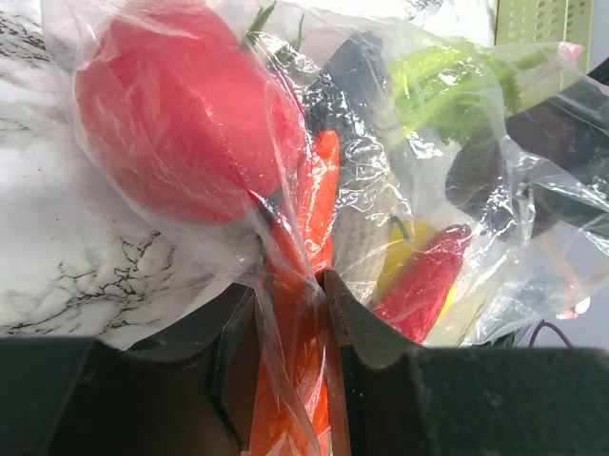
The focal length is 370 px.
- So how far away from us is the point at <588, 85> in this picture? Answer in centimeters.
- 25.6 cm
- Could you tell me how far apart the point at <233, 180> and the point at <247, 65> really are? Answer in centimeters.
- 3.7 cm
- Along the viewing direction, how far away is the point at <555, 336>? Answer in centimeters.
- 72.9 cm
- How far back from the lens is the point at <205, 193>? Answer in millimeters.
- 112 mm
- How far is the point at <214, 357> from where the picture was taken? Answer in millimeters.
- 65 mm
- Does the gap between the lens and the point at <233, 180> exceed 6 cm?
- yes
